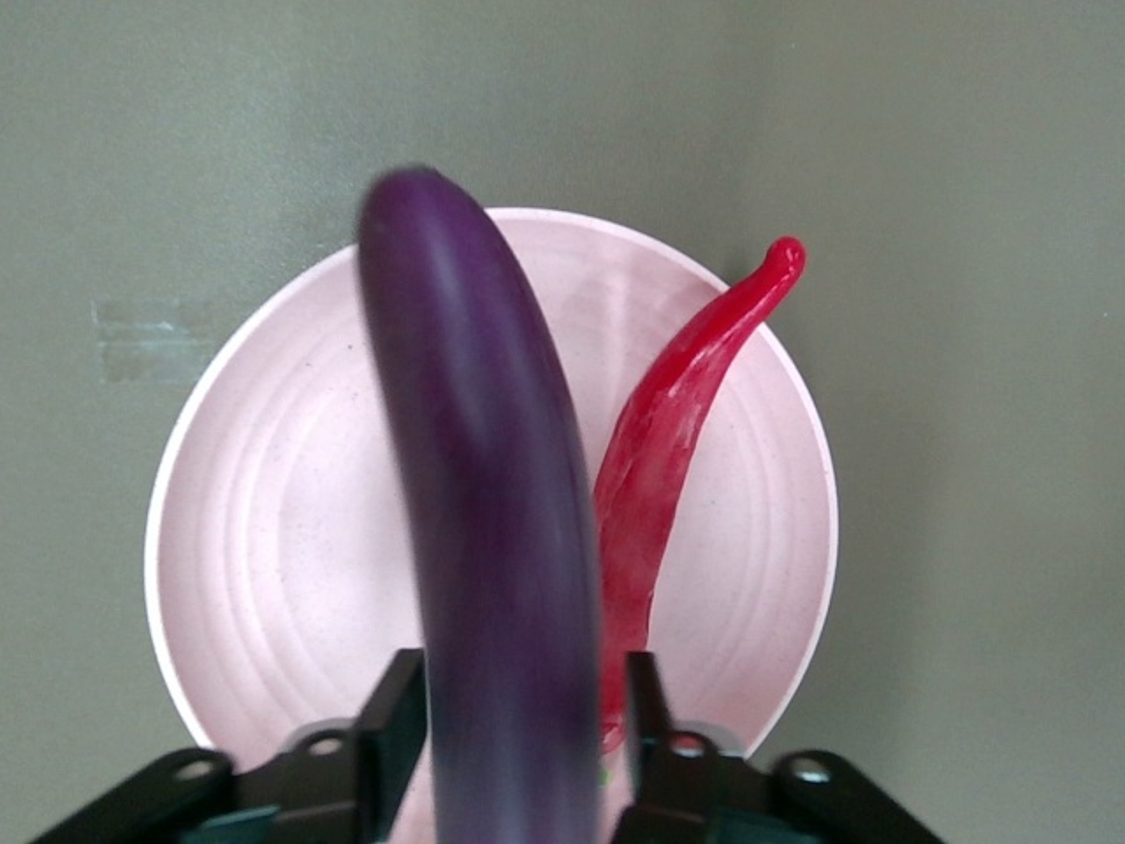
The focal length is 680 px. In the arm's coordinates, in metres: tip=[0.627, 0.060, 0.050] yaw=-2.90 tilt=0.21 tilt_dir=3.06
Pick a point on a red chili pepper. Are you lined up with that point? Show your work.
Red chili pepper: at (642, 473)
Spot straight below the gripper: (525, 687)
Offset right in the picture ~ 0.042 m
Offset up in the picture ~ 0.042 m
Picture right, in the arm's axes = (cos(yaw), sin(yaw)) = (cos(-2.90), sin(-2.90)) = (-0.971, -0.239)
Picture up, in the arm's axes = (-sin(yaw), cos(yaw)) = (0.239, -0.971)
Move = offset right * picture right + offset up * picture up = 0.042 * (-0.971, -0.239) + 0.042 * (0.239, -0.971) = (-0.031, -0.051) m
New position = tip + move = (0.627, 0.060) + (-0.031, -0.051) = (0.596, 0.009) m
Distance to move = sqrt((-0.031)**2 + (-0.051)**2) = 0.060 m
Lined up (within 0.02 m)? 0.060 >= 0.02, so no
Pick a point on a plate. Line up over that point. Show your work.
Plate: at (278, 579)
Spot straight below the gripper: (525, 687)
Offset right in the picture ~ -0.066 m
Offset up in the picture ~ 0.014 m
Picture right, in the arm's axes = (cos(yaw), sin(yaw)) = (cos(-2.90), sin(-2.90)) = (-0.971, -0.239)
Picture up, in the arm's axes = (-sin(yaw), cos(yaw)) = (0.239, -0.971)
Move = offset right * picture right + offset up * picture up = -0.066 * (-0.971, -0.239) + 0.014 * (0.239, -0.971) = (0.067, 0.002) m
New position = tip + move = (0.627, 0.060) + (0.067, 0.002) = (0.694, 0.062) m
Distance to move = sqrt(0.067**2 + 0.002**2) = 0.067 m
Lined up before the move (within 0.02 m)? 0.067 >= 0.02, so no
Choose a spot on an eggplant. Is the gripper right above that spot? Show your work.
Eggplant: at (482, 417)
Spot straight below the gripper: (525, 687)
Offset right in the picture ~ -0.009 m
Offset up in the picture ~ 0.069 m
Picture right, in the arm's axes = (cos(yaw), sin(yaw)) = (cos(-2.90), sin(-2.90)) = (-0.971, -0.239)
Picture up, in the arm's axes = (-sin(yaw), cos(yaw)) = (0.239, -0.971)
Move = offset right * picture right + offset up * picture up = -0.009 * (-0.971, -0.239) + 0.069 * (0.239, -0.971) = (0.025, -0.065) m
New position = tip + move = (0.627, 0.060) + (0.025, -0.065) = (0.652, -0.005) m
Distance to move = sqrt(0.025**2 + (-0.065)**2) = 0.070 m
Lined up (within 0.02 m)? 0.070 >= 0.02, so no
